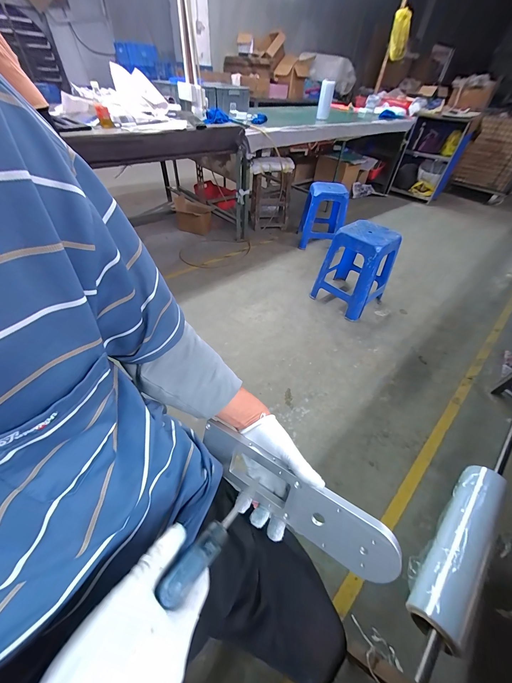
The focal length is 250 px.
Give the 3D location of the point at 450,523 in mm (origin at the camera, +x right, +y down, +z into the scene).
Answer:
(497, 466, 628)

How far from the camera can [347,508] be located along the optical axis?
0.310 metres

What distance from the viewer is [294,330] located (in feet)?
4.379

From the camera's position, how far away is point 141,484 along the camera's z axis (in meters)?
0.259

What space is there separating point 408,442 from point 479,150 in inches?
85.28

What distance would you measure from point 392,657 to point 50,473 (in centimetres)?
72.4

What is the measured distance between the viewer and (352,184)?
2.259m

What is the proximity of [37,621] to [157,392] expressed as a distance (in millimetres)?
219

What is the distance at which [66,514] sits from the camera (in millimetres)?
213

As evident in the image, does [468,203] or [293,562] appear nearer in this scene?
[293,562]

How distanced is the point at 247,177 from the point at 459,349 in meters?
1.577

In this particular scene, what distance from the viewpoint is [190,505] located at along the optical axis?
0.314 metres

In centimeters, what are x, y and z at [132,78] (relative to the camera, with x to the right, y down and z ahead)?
(-62.6, -133.9, 125.0)

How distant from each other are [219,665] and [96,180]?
37.63 inches

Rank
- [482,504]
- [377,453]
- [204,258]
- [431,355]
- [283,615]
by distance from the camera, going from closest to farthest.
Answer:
[283,615] → [482,504] → [377,453] → [431,355] → [204,258]

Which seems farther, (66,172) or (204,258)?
(204,258)

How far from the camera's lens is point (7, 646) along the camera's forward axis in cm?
18.6

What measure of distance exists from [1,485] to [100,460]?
0.085 m

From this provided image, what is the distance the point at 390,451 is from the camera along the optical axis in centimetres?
91.5

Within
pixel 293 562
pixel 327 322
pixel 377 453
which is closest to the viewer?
pixel 293 562

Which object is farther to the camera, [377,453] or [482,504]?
[377,453]

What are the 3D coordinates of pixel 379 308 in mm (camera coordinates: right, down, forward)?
(707, -189, 1410)

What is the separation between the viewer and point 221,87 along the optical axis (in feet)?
5.021
